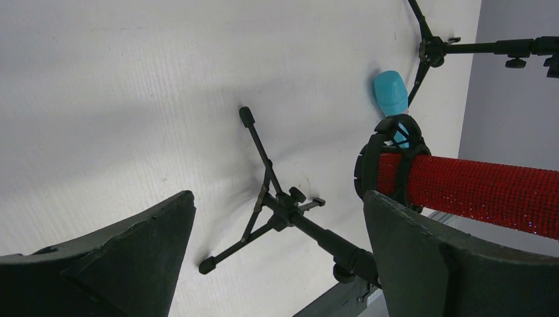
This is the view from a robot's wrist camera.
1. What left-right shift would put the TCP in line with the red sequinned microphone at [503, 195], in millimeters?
138 mm to the right
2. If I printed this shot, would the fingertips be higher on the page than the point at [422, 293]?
yes
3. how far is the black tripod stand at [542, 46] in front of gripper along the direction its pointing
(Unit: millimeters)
262 mm
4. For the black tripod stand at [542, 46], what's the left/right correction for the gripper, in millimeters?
329 mm to the right
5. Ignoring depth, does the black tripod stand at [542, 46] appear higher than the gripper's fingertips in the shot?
yes
